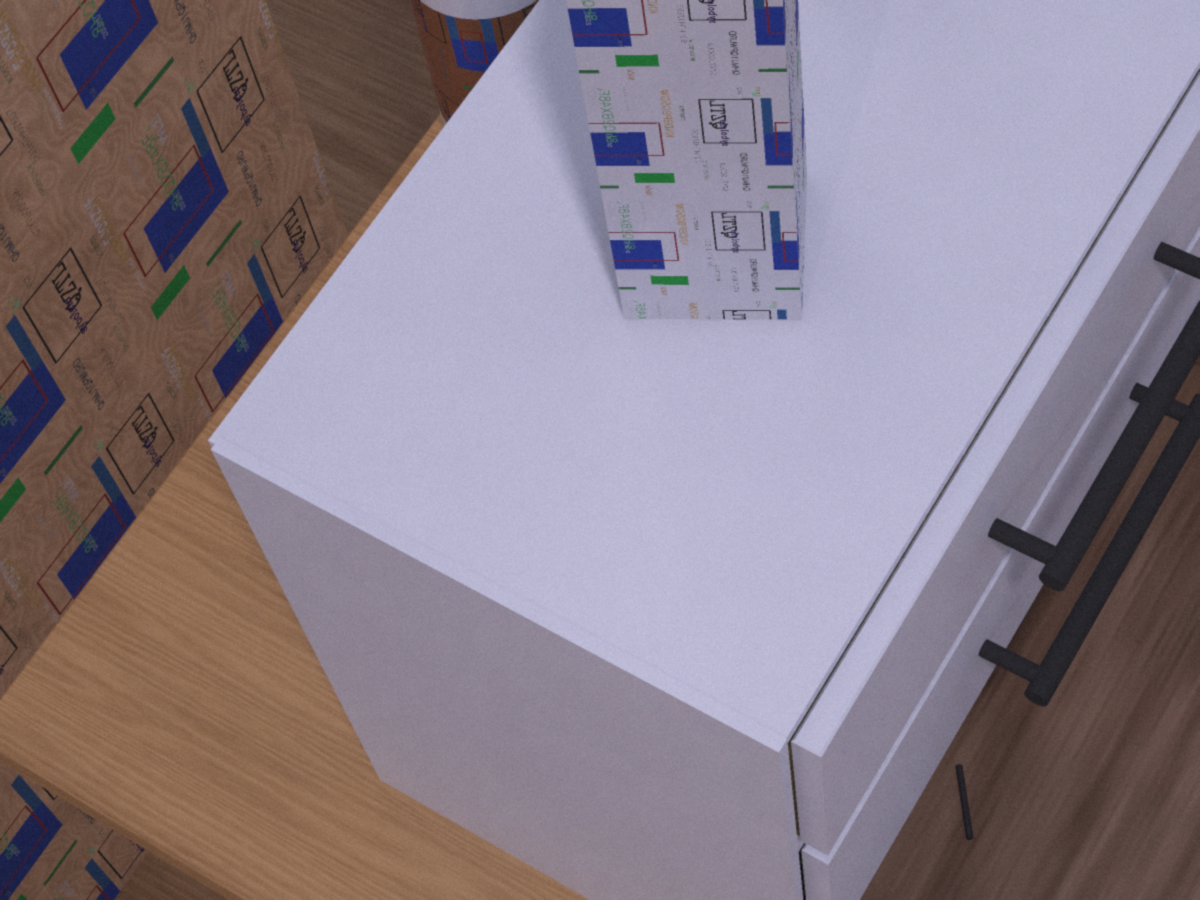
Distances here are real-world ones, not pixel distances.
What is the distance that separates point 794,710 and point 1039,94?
0.902 feet

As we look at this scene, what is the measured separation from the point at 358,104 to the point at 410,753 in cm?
151.9

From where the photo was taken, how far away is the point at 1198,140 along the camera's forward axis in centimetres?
96.4

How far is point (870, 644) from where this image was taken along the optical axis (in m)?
0.867

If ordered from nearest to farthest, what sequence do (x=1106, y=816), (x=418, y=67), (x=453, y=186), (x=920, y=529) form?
(x=920, y=529) < (x=453, y=186) < (x=1106, y=816) < (x=418, y=67)

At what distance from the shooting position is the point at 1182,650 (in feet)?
3.966

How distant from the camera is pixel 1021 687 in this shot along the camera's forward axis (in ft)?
3.965

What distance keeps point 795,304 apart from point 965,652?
185mm

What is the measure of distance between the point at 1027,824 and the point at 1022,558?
0.649 feet

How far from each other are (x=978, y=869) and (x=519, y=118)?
435mm

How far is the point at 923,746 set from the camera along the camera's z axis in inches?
40.20

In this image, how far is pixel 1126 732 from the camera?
46.93 inches

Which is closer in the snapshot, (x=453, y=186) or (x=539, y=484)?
(x=539, y=484)

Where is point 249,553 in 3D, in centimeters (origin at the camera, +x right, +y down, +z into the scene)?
(-18.5, 5.5, 129.8)

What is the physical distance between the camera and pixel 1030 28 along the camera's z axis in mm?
976

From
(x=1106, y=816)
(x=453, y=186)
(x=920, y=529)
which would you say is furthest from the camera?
(x=1106, y=816)

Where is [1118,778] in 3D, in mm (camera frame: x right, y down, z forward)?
(249, 158, 1181)

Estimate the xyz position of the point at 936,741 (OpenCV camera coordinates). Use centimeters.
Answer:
(14.3, 12.4, 104.4)

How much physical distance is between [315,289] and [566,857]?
0.388m

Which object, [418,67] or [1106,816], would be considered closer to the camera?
[1106,816]

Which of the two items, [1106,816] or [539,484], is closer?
[539,484]

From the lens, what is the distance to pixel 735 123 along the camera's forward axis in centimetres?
81.5

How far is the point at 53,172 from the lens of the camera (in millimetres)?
1618
